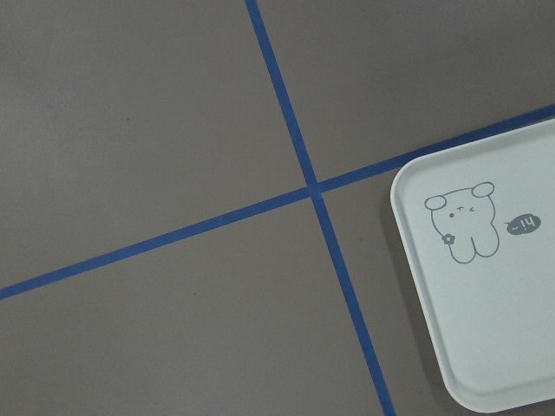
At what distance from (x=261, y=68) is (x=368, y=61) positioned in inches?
3.77

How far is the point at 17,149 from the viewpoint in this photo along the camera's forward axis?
1.269ft

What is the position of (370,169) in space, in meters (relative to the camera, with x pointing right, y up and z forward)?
(0.082, 0.036, 0.356)

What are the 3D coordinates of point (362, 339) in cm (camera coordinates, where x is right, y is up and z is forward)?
(7.4, -11.3, 35.3)

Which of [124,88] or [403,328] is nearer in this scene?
[403,328]

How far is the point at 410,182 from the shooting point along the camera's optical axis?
35.0 cm

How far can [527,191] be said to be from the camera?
34.2 cm

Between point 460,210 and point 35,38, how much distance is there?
0.427 metres

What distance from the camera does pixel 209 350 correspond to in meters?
0.366

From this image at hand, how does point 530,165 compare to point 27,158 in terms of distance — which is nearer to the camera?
point 530,165

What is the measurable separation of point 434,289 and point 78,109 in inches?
14.34

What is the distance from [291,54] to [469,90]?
15.9 centimetres

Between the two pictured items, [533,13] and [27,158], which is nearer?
[533,13]

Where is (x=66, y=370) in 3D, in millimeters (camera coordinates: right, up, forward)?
(-199, -151, 378)

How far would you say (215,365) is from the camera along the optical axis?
36.5 cm

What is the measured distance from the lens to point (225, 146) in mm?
369

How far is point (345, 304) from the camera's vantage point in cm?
35.5

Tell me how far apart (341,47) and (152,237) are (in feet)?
0.801

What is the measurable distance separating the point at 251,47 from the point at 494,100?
0.220 meters

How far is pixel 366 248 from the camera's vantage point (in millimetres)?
355

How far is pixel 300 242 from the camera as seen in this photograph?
36.0 centimetres
